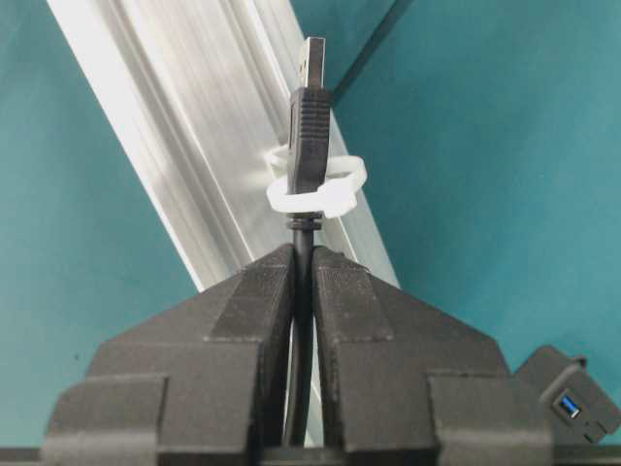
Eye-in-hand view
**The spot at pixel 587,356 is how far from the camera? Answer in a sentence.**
I'd say 11 inches.

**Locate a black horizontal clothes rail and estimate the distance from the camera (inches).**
There isn't a black horizontal clothes rail in this view.

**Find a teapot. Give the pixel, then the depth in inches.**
This image doesn't seem to have a teapot in it.

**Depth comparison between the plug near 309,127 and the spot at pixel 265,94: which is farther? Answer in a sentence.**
The spot at pixel 265,94 sits farther back.

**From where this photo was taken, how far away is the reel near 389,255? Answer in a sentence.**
No reel in view, so I can't say.

